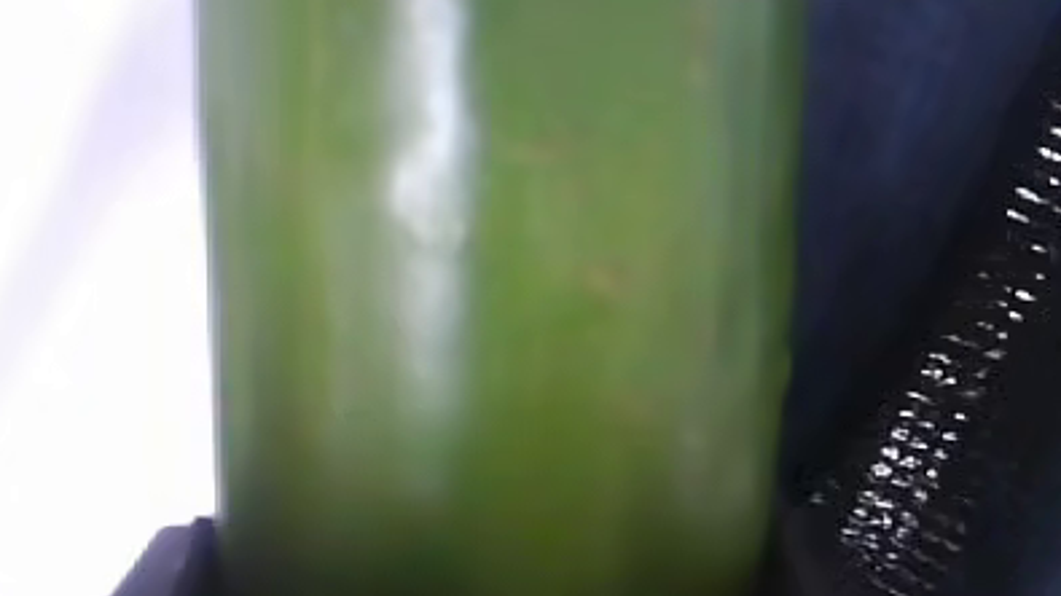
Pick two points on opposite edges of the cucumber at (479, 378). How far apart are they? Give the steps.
Physical size ≈ 4.3 cm
Endpoints: (216, 378), (782, 378)
Size in pixels = 782 - 216 = 566 px
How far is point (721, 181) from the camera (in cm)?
8.9
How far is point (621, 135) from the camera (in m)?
0.085
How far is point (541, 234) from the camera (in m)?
0.086
